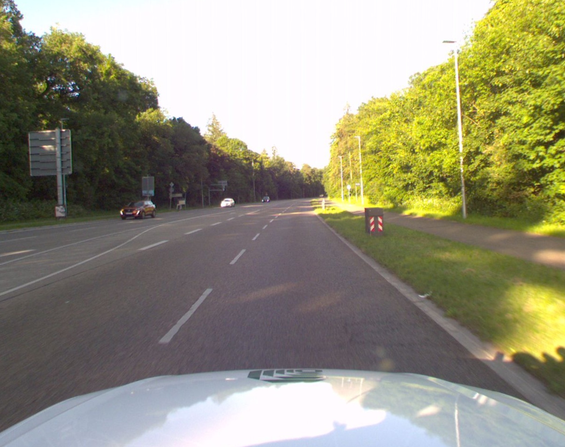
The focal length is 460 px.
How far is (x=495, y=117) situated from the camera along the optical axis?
20253 millimetres

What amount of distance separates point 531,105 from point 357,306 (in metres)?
13.3

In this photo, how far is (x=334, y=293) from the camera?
7456mm

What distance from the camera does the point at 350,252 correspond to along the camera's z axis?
12.7 meters

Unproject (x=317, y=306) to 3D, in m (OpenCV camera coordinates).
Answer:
(0.49, 1.14, 6.49)

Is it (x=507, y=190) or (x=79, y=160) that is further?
(x=79, y=160)

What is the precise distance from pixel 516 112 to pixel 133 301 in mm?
15390

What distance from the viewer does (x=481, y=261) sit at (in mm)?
9842

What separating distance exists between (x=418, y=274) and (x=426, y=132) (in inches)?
641

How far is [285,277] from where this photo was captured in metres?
8.98

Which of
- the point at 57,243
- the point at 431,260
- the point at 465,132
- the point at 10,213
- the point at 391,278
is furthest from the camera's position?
the point at 10,213

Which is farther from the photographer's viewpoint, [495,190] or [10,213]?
[10,213]

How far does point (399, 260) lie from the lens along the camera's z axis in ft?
33.0

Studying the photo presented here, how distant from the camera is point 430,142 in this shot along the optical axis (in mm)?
23376

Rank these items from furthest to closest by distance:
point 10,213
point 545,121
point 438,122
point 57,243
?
point 10,213
point 438,122
point 57,243
point 545,121

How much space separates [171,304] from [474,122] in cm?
2243

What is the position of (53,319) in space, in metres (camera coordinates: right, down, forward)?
(-2.99, 1.23, 6.03)

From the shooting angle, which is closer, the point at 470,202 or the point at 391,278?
the point at 391,278

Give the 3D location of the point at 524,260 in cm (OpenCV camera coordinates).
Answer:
(497, 73, 950)

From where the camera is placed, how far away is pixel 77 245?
53.1 ft

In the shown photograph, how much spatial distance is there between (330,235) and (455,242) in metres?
6.31

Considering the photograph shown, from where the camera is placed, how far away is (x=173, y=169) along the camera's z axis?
7061 cm

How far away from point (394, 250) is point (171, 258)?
5829mm
